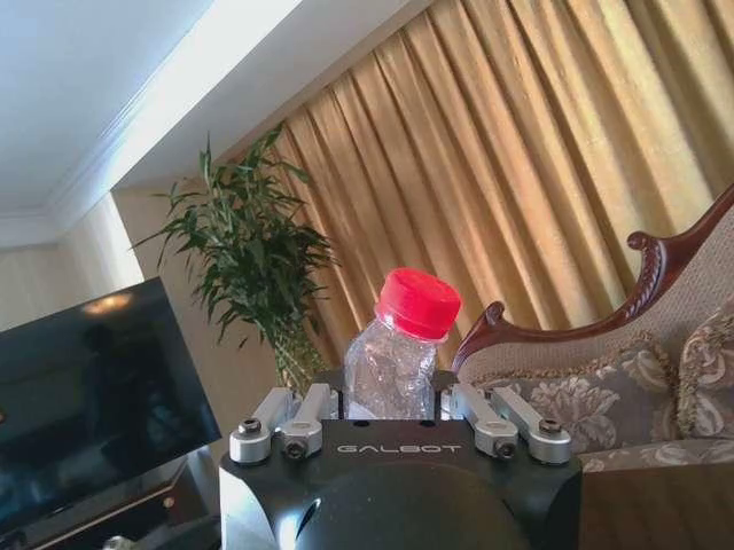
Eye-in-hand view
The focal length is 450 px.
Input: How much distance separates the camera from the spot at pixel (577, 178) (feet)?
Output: 6.7
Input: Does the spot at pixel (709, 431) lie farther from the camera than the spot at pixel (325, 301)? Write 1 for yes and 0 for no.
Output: 0
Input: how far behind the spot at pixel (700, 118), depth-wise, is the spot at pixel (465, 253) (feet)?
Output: 2.1
